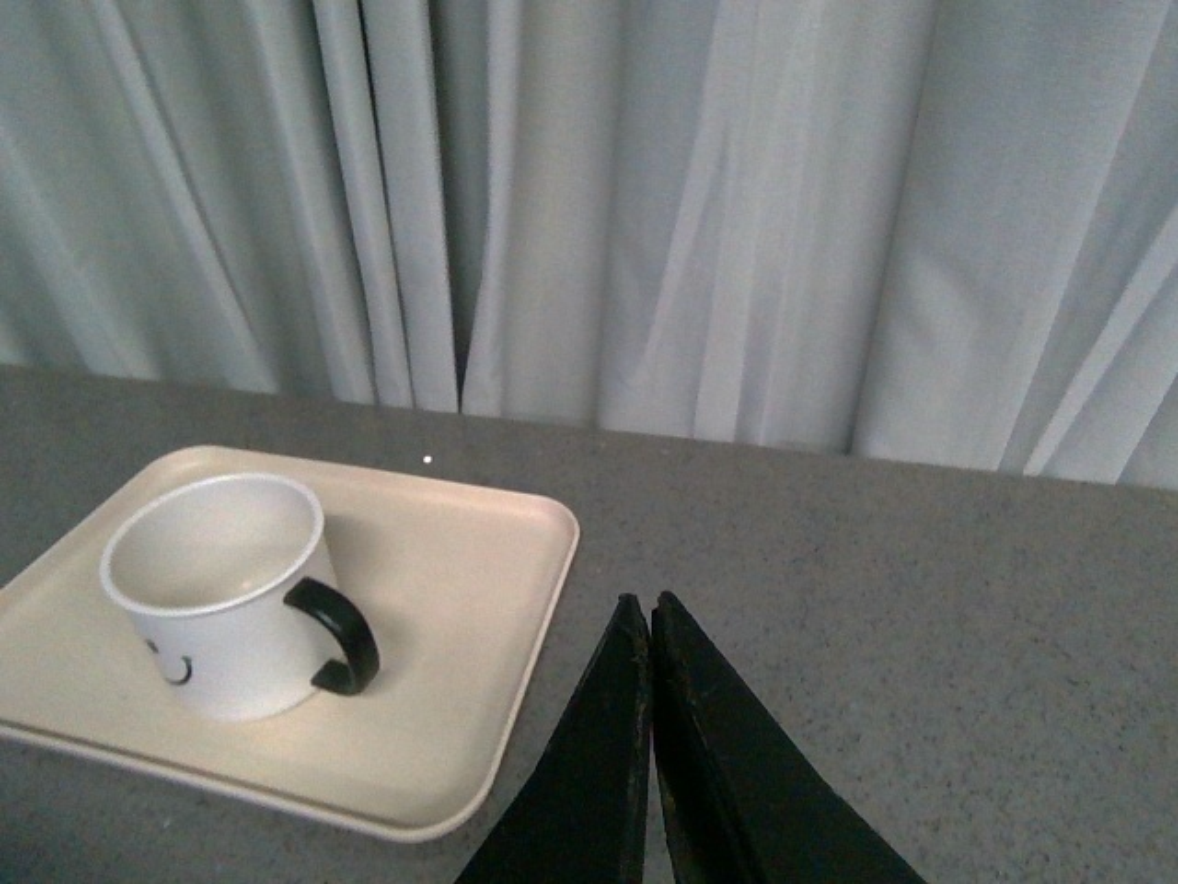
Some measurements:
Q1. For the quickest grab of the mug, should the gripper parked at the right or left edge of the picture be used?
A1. left

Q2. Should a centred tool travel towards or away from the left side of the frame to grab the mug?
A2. towards

